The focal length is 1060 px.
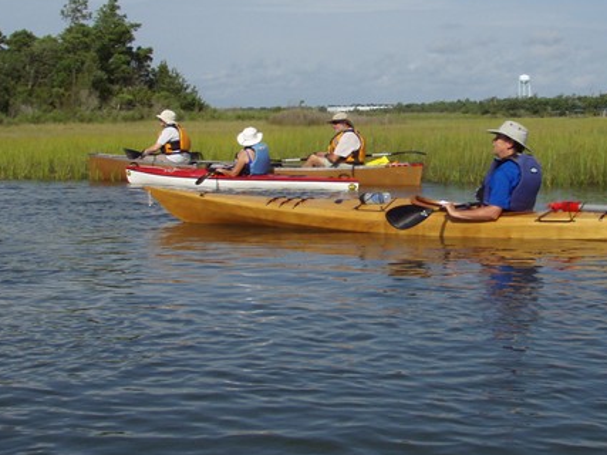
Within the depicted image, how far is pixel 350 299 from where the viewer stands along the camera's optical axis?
355 inches

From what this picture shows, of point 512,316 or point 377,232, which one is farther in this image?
point 377,232

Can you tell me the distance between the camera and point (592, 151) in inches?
719

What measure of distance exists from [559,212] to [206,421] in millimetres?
6453

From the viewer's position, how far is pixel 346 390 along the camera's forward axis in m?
6.27

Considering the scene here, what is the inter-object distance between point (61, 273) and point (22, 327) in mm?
2522

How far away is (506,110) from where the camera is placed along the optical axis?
218 feet

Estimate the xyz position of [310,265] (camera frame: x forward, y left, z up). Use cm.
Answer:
(1091, -8, -38)

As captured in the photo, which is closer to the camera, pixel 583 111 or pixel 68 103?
pixel 68 103

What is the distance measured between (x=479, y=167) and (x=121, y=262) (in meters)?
9.78

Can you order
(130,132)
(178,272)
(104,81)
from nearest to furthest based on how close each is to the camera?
(178,272) < (130,132) < (104,81)

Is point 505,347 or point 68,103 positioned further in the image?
point 68,103

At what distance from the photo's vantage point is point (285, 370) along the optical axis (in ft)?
22.1

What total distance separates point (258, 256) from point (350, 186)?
16.1ft

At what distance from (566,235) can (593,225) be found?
306mm

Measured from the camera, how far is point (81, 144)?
24.2 meters

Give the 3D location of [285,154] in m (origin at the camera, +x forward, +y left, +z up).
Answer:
(22.32, 0.38, 1.54)

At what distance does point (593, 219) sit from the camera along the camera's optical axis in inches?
439

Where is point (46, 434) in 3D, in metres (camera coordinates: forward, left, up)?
(5.69, 1.33, -1.07)

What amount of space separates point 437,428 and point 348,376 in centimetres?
110

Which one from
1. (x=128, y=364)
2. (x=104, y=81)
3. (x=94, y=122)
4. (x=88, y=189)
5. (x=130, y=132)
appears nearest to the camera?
(x=128, y=364)

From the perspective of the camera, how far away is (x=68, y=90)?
48.5 m

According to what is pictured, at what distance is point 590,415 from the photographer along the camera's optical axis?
571 centimetres
